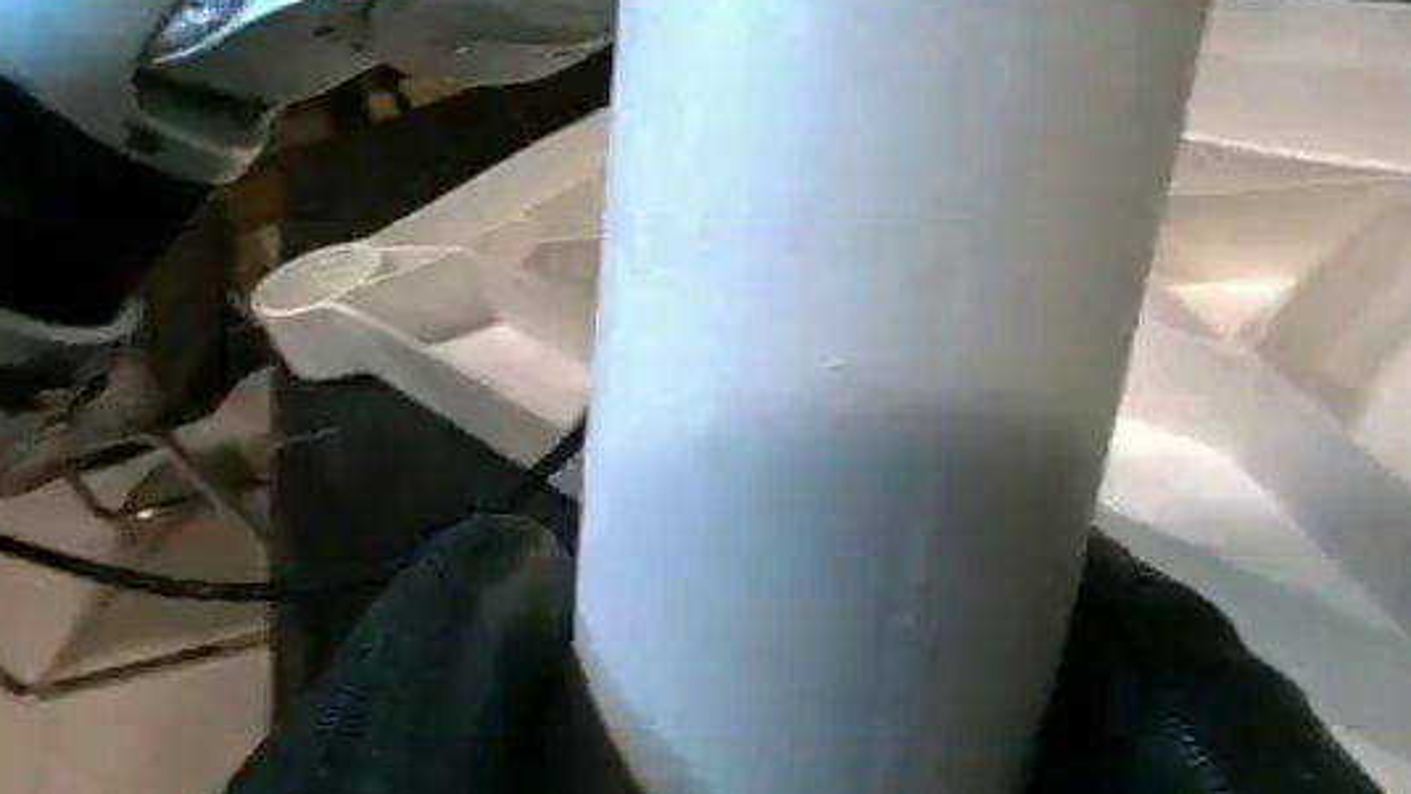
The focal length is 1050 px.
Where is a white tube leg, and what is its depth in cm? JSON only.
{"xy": [908, 56], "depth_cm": 5.8}
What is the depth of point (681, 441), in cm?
6.9
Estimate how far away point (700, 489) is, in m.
0.068
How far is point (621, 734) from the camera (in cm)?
7.6
